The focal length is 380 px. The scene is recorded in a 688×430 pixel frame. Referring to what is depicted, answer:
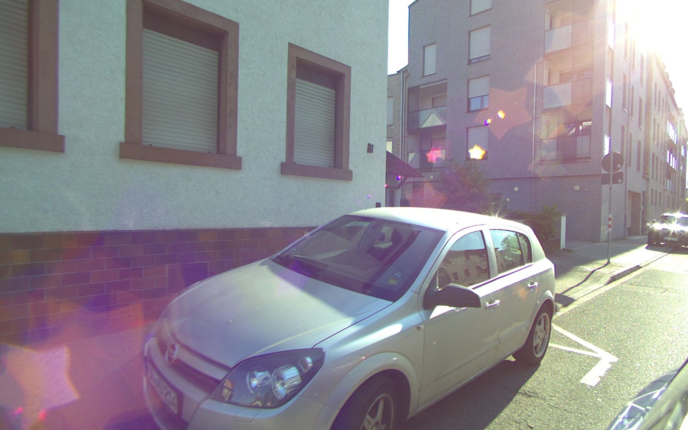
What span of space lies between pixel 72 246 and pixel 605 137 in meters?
22.1

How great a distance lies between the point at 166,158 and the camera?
4.33 meters

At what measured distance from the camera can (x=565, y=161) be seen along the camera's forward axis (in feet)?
66.4

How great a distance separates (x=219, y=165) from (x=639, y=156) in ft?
100

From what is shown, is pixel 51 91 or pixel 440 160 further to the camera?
pixel 440 160

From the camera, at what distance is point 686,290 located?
786cm

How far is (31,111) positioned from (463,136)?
921 inches

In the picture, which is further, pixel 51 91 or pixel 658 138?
pixel 658 138

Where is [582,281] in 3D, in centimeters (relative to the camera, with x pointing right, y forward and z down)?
(519, 856, 140)

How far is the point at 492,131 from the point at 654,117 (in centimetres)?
1770

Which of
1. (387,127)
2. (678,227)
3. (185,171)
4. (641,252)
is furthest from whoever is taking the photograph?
(678,227)

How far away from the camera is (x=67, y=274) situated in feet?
12.0

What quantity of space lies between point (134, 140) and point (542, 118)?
21745 millimetres

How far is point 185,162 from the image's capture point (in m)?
4.54

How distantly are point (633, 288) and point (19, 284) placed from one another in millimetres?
9906

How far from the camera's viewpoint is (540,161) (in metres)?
21.1

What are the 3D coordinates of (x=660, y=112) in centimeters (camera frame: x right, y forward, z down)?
(2689, 3337, -842)

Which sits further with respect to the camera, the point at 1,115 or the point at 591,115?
the point at 591,115

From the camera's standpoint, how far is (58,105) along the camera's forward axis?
3594mm

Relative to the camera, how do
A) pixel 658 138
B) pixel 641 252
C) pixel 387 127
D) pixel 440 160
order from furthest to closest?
pixel 658 138, pixel 440 160, pixel 641 252, pixel 387 127

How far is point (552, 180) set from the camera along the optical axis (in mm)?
20882

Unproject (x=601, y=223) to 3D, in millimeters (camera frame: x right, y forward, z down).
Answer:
(12695, 19314, 409)

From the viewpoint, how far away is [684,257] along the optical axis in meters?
14.2
